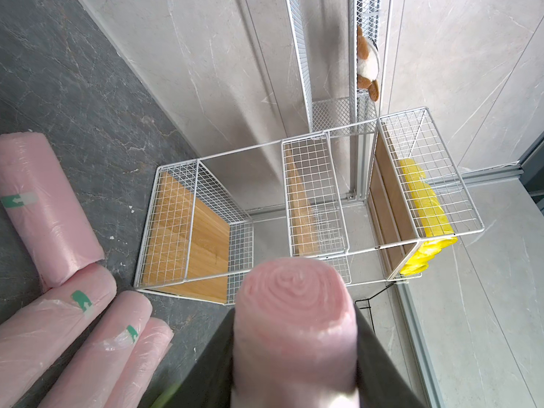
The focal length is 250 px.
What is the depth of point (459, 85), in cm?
54.0
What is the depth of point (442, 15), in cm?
42.6
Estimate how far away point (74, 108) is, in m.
0.311
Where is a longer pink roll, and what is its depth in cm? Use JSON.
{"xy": [294, 348], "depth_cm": 6.5}
